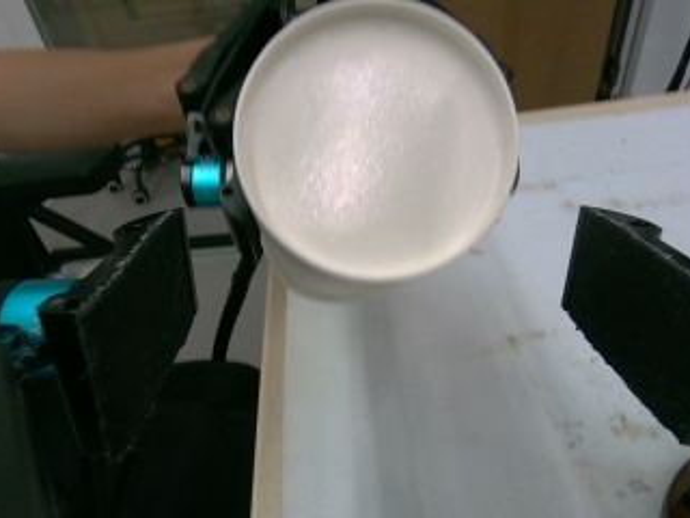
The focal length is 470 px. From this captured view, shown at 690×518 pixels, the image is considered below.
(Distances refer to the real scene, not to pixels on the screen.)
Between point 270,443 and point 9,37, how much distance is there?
2.883m

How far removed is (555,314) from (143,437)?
1.095 ft

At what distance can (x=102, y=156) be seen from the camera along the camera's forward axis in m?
0.440

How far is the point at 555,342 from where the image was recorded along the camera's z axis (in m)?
0.282

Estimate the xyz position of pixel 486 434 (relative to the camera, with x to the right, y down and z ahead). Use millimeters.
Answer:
(72, 90, 239)

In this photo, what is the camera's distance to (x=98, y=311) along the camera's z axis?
68 mm

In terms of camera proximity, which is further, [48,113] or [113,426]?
[48,113]

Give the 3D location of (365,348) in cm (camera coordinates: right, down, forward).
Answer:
(1.3, 5.6, 29.7)

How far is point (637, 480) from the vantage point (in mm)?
212

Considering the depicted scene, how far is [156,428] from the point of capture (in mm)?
391

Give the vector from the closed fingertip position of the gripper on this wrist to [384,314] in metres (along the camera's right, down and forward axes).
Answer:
(0.019, 0.031, 0.208)

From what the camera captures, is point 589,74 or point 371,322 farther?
point 589,74

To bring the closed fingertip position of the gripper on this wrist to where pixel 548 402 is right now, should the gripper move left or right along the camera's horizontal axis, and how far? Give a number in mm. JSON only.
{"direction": "right", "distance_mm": 100}

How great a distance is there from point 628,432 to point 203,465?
29.9cm

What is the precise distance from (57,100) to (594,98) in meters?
2.252

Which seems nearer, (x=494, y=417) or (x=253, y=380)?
(x=494, y=417)

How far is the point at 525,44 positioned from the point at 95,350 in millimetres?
2245

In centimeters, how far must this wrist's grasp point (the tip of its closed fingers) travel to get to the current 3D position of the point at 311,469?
15.9

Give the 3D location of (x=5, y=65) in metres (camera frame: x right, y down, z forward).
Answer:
(-0.264, -0.150, 0.360)

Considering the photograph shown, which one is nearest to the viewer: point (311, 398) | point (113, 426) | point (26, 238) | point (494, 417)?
point (113, 426)

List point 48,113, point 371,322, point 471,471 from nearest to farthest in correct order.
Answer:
point 471,471 → point 371,322 → point 48,113

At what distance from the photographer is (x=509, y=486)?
8.53 inches

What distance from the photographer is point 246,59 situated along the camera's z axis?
0.187 m

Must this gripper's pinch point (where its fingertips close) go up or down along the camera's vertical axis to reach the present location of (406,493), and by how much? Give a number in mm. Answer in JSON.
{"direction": "down", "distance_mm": 104}

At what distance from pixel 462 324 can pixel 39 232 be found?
1.850 meters

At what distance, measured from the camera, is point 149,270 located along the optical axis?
8.4 centimetres

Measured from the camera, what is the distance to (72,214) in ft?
6.266
